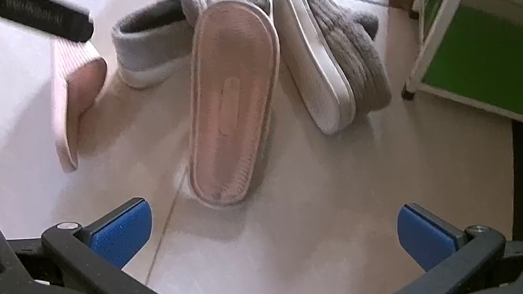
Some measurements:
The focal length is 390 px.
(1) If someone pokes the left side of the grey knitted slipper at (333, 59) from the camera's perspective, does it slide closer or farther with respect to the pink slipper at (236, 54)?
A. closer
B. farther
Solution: B
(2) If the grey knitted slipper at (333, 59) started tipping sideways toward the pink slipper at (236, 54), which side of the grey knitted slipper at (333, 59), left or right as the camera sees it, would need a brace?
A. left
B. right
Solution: A
